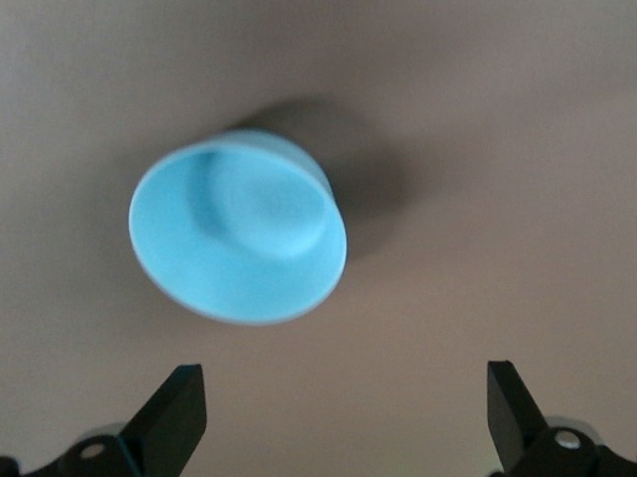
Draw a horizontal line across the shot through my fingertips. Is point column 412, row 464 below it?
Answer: Yes.
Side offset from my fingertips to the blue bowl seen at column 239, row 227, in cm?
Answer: Left by 7.8 centimetres.
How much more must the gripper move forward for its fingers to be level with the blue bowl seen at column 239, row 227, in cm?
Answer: 15.3 centimetres.
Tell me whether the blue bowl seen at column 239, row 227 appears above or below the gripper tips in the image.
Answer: Above.
